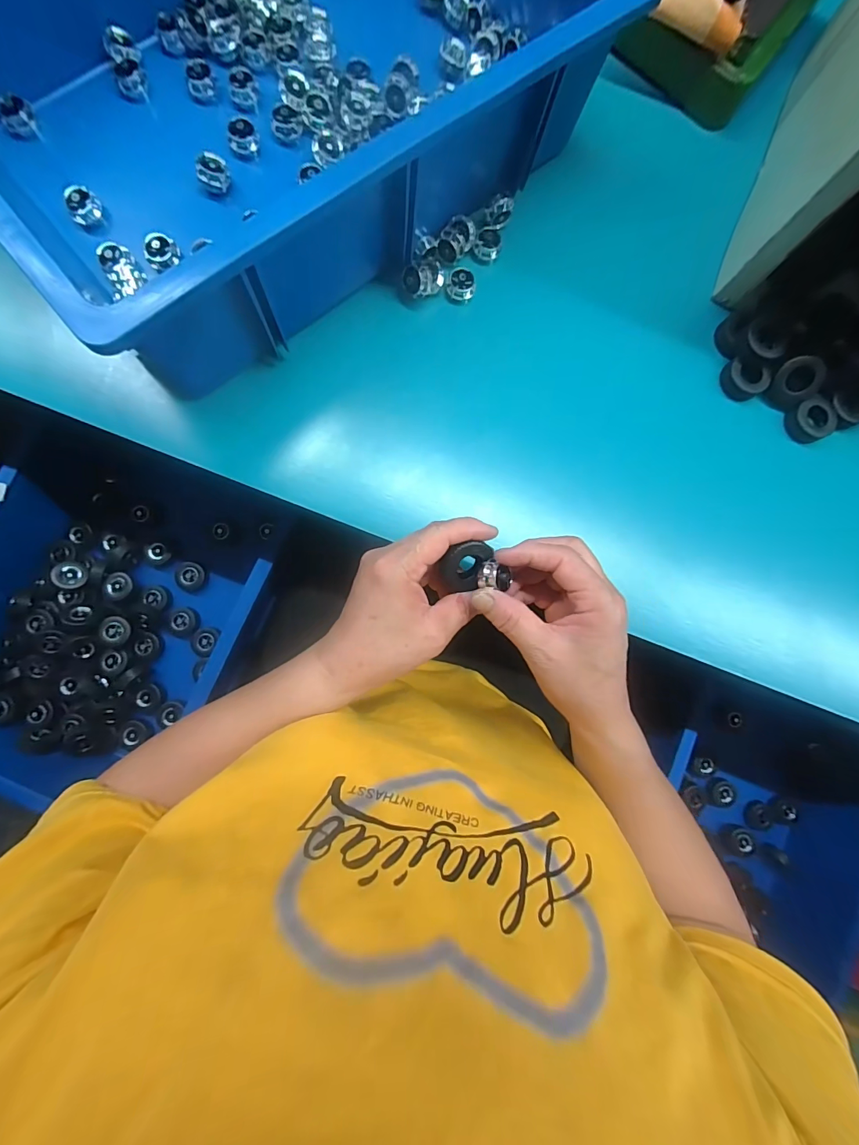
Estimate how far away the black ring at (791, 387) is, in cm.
37.4
